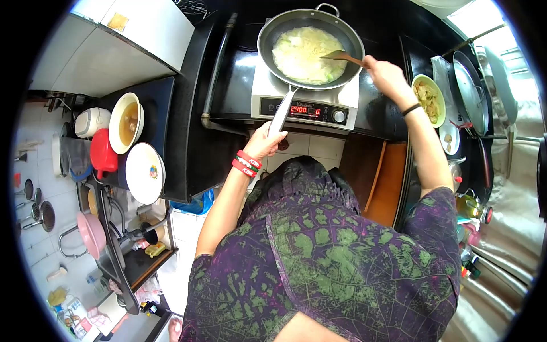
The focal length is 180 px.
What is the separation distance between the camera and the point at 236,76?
2.008ft

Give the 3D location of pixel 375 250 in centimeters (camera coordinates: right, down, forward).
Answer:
(11.2, 9.0, 17.8)

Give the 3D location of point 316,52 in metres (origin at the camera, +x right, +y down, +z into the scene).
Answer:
(0.114, -0.420, 0.475)

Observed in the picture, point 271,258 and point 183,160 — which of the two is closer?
point 271,258

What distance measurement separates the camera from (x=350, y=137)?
1166mm

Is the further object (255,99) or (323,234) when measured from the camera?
(255,99)

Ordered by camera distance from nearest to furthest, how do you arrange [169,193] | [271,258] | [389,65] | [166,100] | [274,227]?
[271,258]
[274,227]
[389,65]
[166,100]
[169,193]

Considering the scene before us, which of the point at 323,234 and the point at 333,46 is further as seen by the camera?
the point at 333,46

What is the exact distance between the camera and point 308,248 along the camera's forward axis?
0.195 meters

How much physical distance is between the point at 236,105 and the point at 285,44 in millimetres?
305

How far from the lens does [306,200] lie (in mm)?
328

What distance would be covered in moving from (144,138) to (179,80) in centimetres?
23.5

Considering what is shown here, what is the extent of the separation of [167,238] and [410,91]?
1.975 m

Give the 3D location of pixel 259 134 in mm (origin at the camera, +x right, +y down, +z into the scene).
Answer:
(-52, -93, 376)

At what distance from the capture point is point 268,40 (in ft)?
1.449

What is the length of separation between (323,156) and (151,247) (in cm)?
181.4

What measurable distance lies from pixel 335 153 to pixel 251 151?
42.27 inches

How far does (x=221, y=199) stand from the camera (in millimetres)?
348

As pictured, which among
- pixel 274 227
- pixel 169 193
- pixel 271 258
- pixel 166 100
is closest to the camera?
pixel 271 258

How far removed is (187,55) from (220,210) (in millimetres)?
576

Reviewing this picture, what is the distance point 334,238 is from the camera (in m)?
0.194

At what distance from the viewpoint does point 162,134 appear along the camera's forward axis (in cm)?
46.3

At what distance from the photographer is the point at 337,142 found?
1.276m
